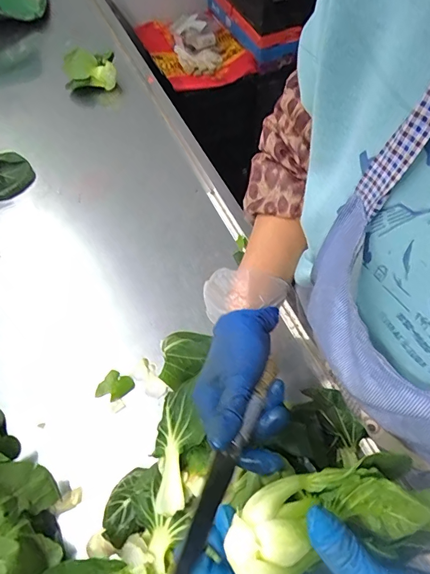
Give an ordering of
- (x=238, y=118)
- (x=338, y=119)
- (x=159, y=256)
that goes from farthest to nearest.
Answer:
(x=238, y=118)
(x=159, y=256)
(x=338, y=119)

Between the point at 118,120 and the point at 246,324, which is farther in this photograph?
the point at 118,120

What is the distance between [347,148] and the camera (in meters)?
0.278

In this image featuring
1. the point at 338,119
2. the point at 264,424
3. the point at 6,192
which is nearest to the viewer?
the point at 338,119

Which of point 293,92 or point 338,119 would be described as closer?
point 338,119

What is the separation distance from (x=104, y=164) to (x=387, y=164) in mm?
674

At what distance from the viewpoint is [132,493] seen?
15.72 inches

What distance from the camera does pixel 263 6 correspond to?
1.006 metres

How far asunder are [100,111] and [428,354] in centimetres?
74.1

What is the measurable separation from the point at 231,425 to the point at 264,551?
0.312ft

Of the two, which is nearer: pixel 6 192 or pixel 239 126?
pixel 6 192

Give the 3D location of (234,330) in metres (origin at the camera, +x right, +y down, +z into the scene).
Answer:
(0.017, 0.037, 0.344)

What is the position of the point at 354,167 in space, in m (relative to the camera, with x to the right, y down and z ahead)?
(0.092, -0.078, 0.269)

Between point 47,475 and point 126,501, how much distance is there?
87 mm

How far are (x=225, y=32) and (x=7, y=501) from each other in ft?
4.439

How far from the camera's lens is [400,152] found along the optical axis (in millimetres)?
226

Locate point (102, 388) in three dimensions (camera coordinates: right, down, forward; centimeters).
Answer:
(-13.5, 12.2, 49.1)

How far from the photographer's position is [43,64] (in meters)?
1.014

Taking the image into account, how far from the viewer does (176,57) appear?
1.218 metres

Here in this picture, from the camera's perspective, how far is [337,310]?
0.298 metres

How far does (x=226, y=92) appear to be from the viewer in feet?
4.500

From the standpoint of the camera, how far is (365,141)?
0.840 feet

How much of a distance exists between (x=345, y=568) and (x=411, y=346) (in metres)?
0.127
